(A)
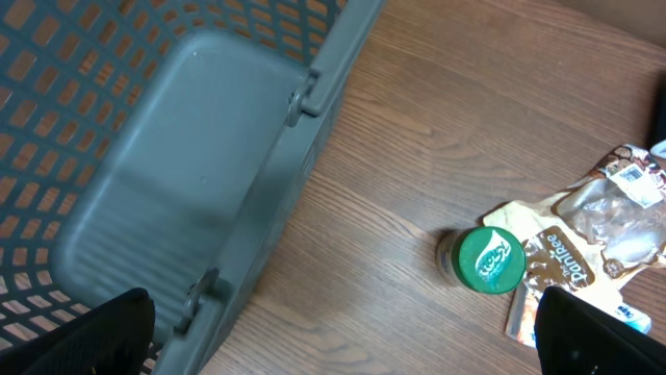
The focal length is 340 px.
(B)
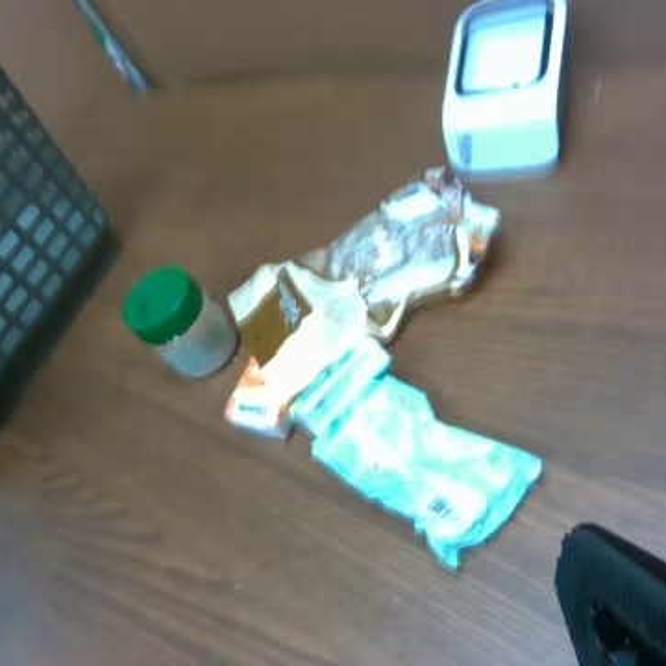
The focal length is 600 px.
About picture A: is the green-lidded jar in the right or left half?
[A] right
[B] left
A
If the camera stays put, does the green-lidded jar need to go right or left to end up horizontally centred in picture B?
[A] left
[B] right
B
